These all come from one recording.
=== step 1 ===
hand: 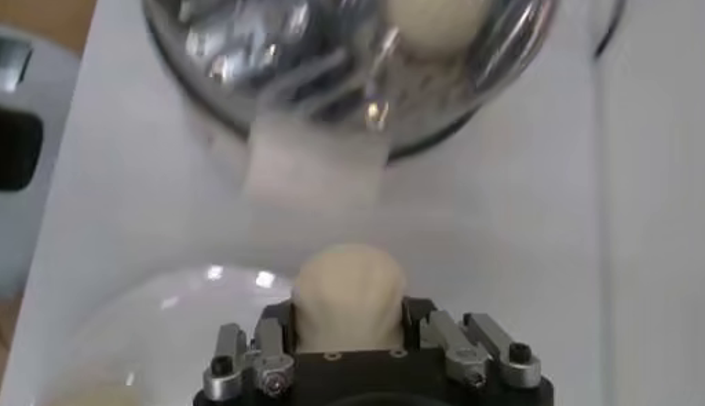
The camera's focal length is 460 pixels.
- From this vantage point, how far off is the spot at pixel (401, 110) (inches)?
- around 13.8 inches
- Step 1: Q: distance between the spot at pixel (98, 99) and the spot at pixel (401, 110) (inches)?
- around 12.4 inches
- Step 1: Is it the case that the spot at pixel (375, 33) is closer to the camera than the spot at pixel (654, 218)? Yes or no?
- yes
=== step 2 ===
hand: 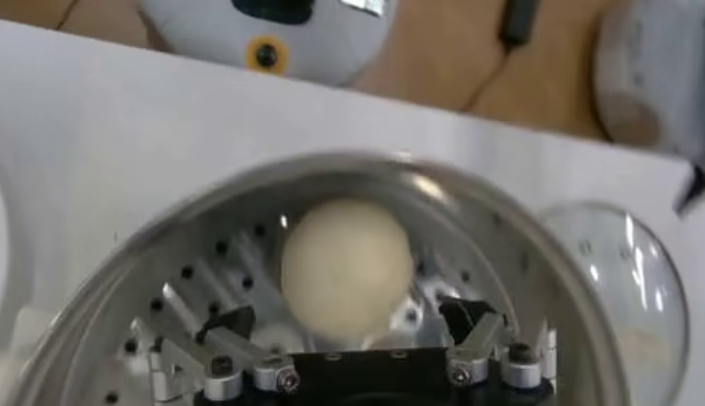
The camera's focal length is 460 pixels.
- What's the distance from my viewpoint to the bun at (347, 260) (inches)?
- around 8.8 inches
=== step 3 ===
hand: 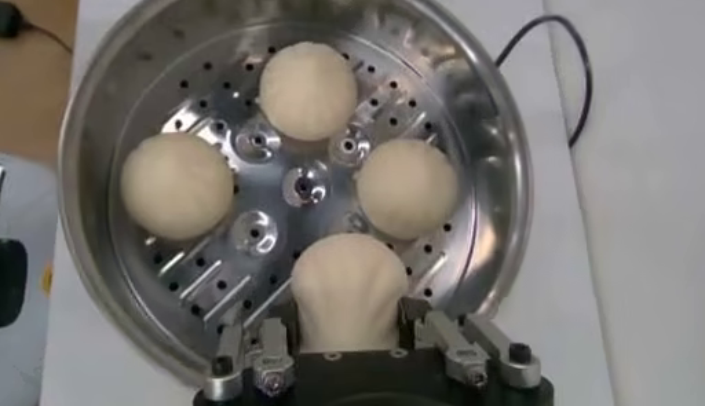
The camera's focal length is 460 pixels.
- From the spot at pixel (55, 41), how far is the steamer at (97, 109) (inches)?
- around 48.8 inches
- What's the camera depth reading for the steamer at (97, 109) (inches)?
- around 11.1 inches
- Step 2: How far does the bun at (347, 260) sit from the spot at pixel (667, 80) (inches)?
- around 56.7 inches
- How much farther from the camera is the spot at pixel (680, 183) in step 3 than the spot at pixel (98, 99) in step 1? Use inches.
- 4.6 inches
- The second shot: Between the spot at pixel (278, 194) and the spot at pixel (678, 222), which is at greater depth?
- the spot at pixel (678, 222)
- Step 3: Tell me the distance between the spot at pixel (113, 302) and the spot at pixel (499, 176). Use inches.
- around 10.0 inches
